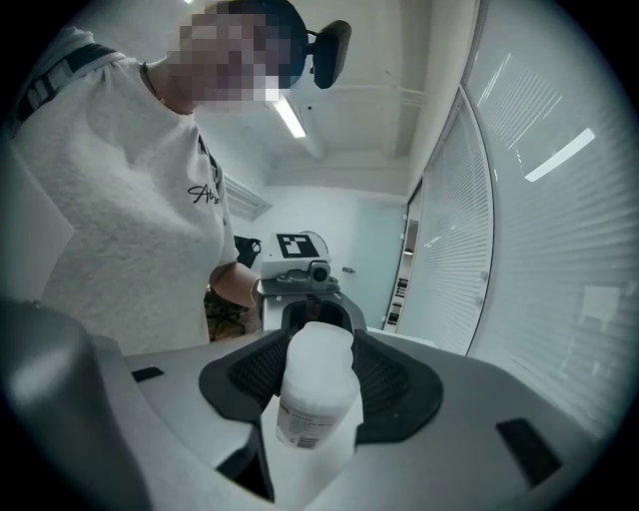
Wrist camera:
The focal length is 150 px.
**Question:** Estimate the distance between the camera and the point at column 414, row 218.
**Answer:** About 2.16 m from the camera.

**Question:** How far into the scene is the point at column 373, row 241, counting from the camera?
**Answer:** That's 2.35 m.

**Question:** please estimate depth for the point at column 344, row 194
**Answer:** I'd say 2.58 m.

**Question:** Estimate the distance between the camera and the point at column 324, row 130.
**Answer:** 2.22 m or so.

**Question:** Camera distance of the point at column 296, row 208?
**Answer:** It's 2.85 m away.

